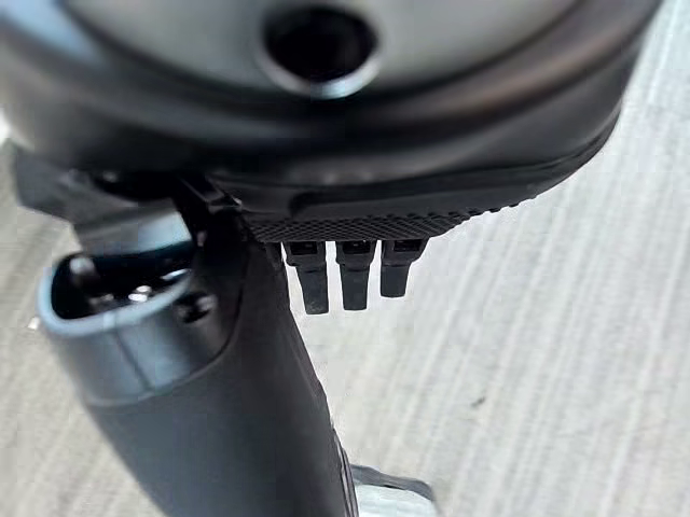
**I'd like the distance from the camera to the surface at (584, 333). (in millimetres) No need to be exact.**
555

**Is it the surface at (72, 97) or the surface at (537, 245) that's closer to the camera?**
surface at (72, 97)

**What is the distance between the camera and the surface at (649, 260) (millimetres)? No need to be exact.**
556

